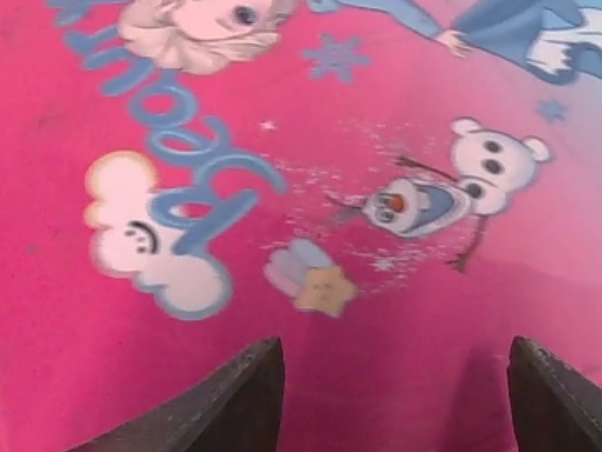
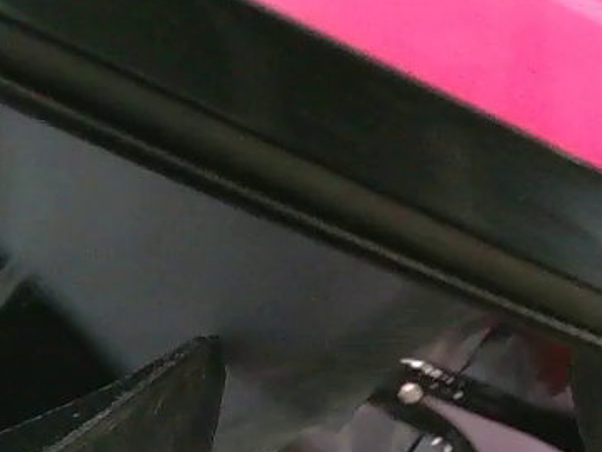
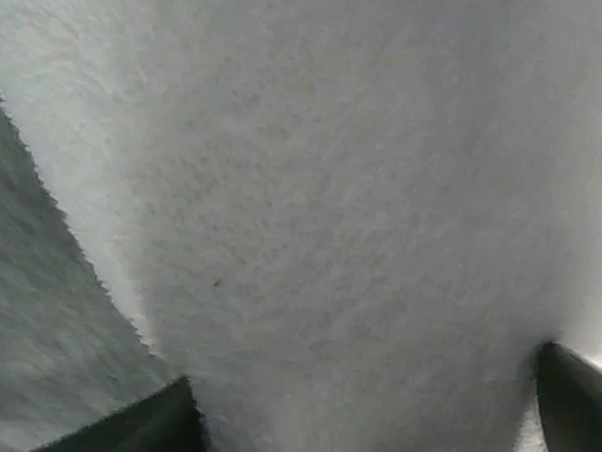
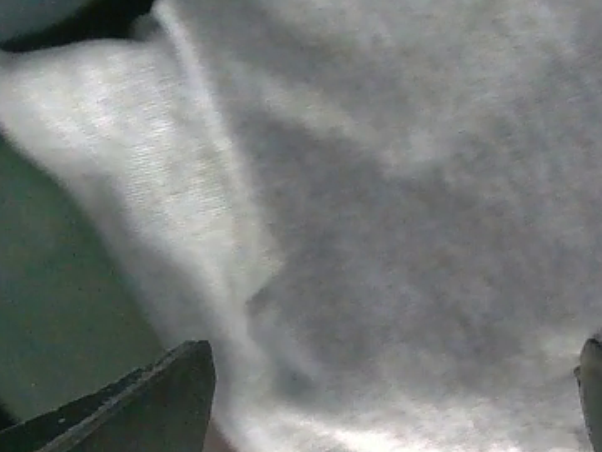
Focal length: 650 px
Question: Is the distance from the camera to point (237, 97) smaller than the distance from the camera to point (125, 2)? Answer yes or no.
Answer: Yes.

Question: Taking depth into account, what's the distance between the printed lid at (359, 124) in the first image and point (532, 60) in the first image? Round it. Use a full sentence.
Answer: As the crow flies, the printed lid at (359, 124) in the first image to point (532, 60) in the first image is 6 cm.

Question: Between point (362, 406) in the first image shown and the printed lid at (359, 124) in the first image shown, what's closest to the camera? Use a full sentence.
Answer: Of the two, point (362, 406) in the first image shown and the printed lid at (359, 124) in the first image shown, the one nearest the camera is point (362, 406) in the first image shown.

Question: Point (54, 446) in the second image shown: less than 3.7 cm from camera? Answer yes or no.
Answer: No.

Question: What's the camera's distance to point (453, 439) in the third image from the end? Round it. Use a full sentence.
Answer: Looking through the camera, point (453, 439) in the third image from the end is about 44 cm away.

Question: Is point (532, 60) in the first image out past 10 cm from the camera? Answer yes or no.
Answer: Yes.

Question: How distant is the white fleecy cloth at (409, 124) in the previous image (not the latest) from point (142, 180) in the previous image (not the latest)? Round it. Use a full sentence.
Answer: As the crow flies, point (142, 180) in the previous image (not the latest) to the white fleecy cloth at (409, 124) in the previous image (not the latest) is 4 cm.

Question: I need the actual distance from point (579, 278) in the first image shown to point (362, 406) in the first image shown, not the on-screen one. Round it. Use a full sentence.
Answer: The segment joining point (579, 278) in the first image shown and point (362, 406) in the first image shown has a length of 7 cm.

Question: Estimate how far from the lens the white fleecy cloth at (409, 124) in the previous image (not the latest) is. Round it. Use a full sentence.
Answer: The white fleecy cloth at (409, 124) in the previous image (not the latest) has a depth from the camera of 11 cm.

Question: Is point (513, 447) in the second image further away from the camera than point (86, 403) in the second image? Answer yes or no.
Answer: Yes.

